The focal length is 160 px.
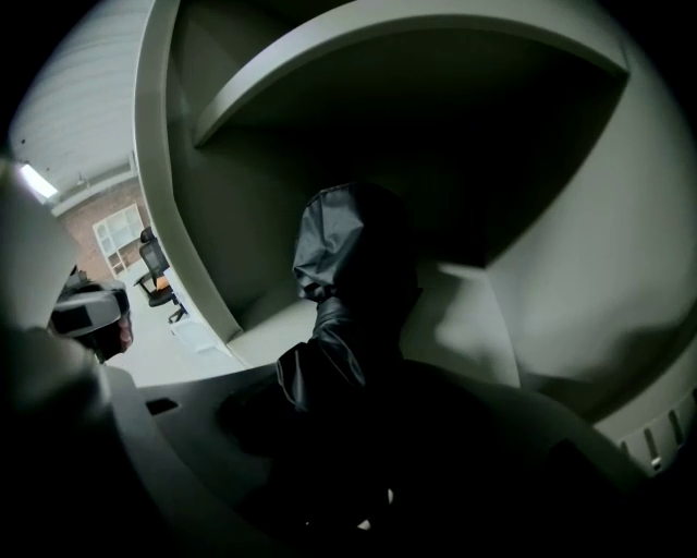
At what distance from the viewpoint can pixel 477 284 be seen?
0.19 metres

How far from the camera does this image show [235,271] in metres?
0.17

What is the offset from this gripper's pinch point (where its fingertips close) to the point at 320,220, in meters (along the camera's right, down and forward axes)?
(-0.012, -0.092, 0.000)

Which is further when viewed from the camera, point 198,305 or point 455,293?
point 455,293

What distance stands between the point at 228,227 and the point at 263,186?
0.07 meters

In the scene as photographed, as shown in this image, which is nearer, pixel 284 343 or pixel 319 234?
pixel 319 234

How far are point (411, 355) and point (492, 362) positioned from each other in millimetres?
71

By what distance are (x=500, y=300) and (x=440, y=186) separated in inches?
10.94

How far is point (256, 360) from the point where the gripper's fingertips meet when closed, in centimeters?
8.1

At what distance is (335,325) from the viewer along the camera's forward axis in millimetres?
101

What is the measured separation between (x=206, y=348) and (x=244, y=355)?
1.78 meters

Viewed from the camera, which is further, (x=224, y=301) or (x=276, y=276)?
(x=276, y=276)

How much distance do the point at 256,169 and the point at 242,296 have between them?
15.7cm

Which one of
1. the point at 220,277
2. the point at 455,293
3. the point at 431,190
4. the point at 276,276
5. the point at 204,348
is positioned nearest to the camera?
the point at 220,277

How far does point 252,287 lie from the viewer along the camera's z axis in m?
0.19

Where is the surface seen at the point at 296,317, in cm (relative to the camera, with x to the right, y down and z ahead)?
(-5.6, 4.3, 17.1)

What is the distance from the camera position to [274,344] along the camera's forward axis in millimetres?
141

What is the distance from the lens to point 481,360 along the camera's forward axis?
0.345ft

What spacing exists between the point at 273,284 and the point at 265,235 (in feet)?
0.23

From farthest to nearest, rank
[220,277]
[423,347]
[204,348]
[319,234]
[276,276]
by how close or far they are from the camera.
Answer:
[204,348] → [276,276] → [220,277] → [423,347] → [319,234]

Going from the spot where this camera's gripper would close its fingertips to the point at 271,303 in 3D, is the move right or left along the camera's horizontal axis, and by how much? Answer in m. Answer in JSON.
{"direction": "left", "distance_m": 0.090}

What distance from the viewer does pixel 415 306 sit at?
0.563 ft

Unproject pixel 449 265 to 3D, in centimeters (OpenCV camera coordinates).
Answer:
(16.0, -2.0, 23.8)

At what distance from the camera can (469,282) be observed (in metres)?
0.19

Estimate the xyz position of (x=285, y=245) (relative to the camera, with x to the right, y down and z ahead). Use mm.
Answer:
(-93, -48, 233)

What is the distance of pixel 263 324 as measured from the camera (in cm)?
16.4

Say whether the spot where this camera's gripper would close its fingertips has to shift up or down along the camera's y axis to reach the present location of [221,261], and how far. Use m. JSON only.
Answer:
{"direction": "up", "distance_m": 0.071}
